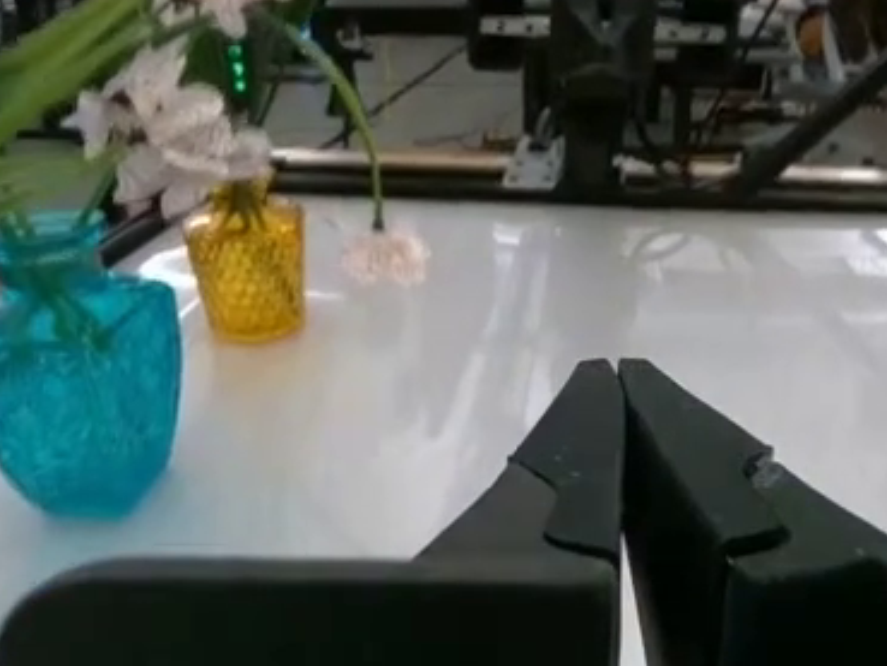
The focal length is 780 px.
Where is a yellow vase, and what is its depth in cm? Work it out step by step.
Position in the image: (243, 234)
Edge pixels: (194, 267), (304, 257)
Apparent size = sqrt((304 - 194)^2 + (267 - 257)^2) = 110 px
Real size: about 6.7 cm
Depth = focal length * real size / apparent size = 780 * 6.7 / 110 = 47.5 cm
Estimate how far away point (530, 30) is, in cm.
56.6
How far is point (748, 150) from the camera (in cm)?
72.9
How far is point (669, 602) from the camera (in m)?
0.079
